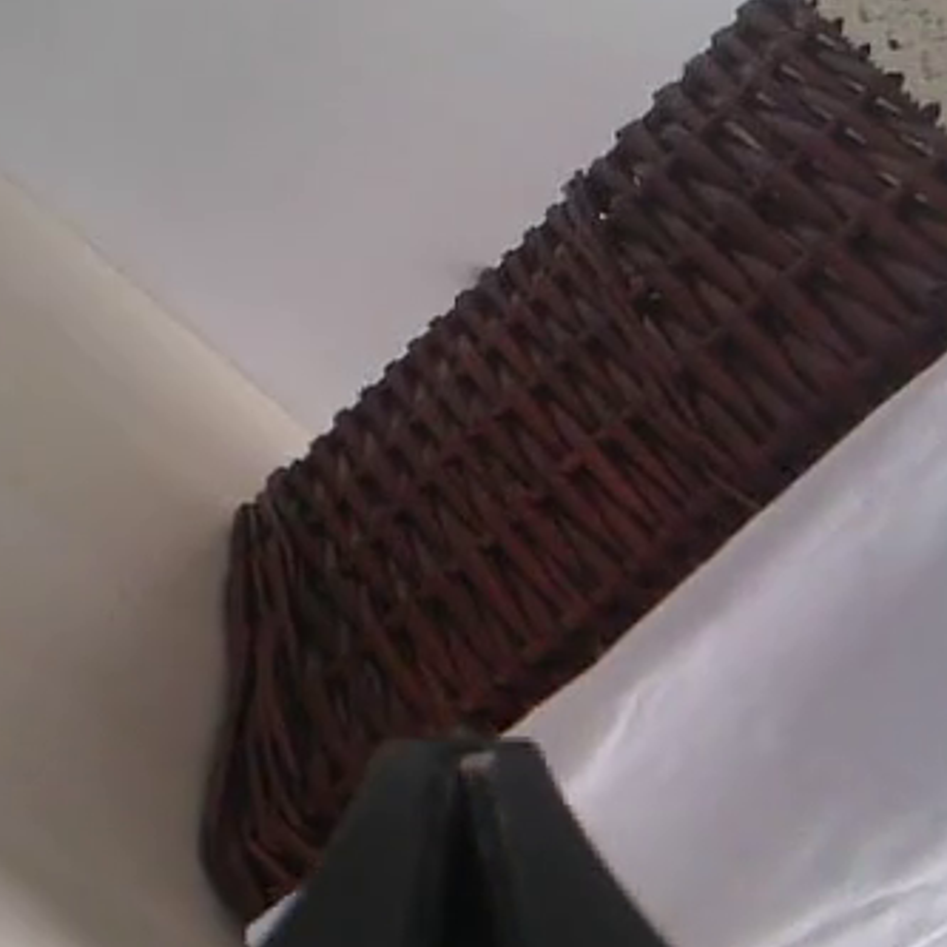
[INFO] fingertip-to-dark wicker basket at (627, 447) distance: 10.9 inches
